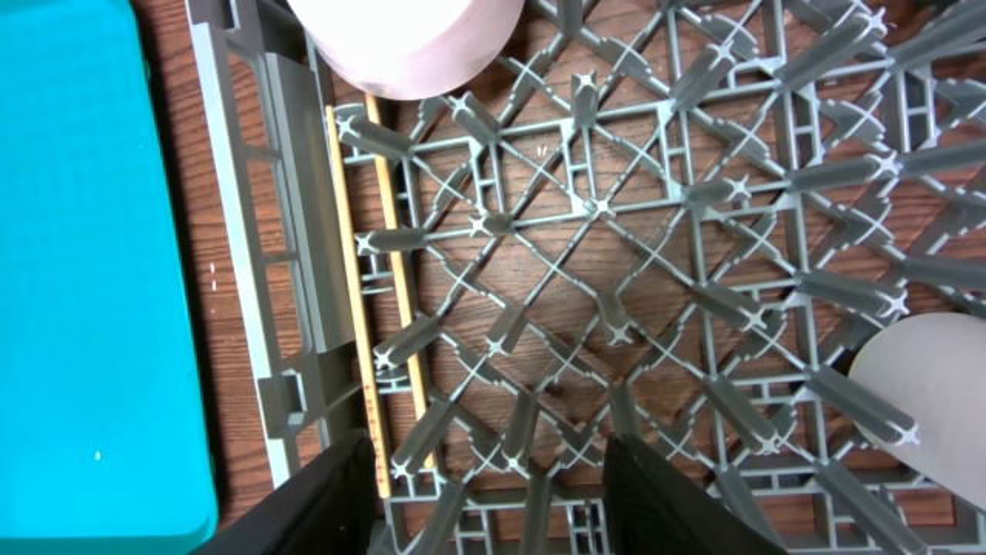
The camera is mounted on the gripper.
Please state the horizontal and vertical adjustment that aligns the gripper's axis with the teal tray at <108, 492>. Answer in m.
Left 0.288 m; down 0.232 m
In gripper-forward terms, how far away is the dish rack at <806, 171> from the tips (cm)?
Approx. 16.9 cm
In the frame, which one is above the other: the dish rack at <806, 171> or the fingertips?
The dish rack at <806, 171>
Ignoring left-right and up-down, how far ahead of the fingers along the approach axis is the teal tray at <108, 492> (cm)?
Approx. 19.7 cm
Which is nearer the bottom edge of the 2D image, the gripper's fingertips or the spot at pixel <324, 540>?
The spot at pixel <324, 540>
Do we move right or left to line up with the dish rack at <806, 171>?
Right
